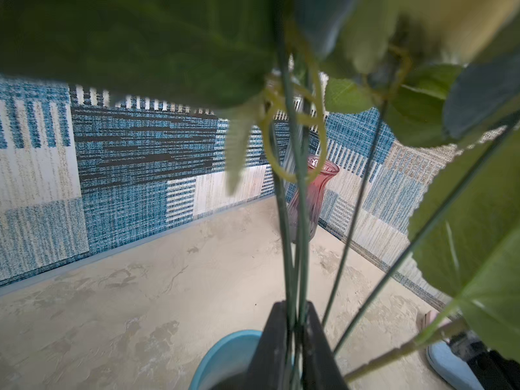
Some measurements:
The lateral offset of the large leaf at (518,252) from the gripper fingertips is 8.4 cm to the right.
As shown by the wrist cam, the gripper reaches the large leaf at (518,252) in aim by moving up.
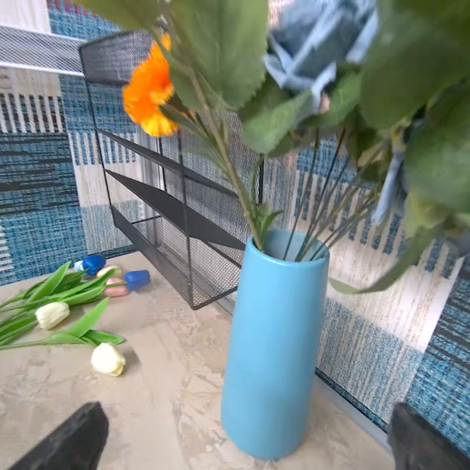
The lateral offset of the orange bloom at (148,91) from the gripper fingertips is 7.2 cm to the left.
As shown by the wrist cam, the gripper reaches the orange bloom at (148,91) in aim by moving up.
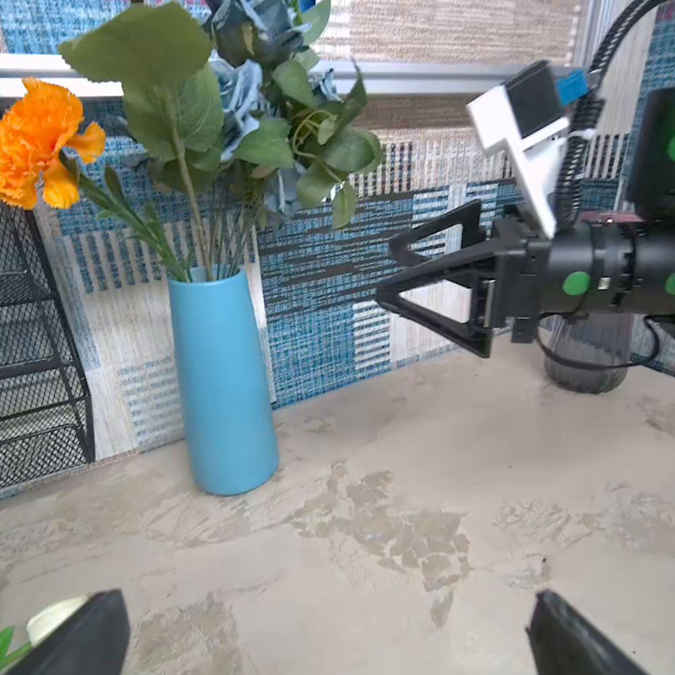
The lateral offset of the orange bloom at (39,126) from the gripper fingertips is 16.7 cm to the left.
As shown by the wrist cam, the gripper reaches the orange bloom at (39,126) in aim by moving up.
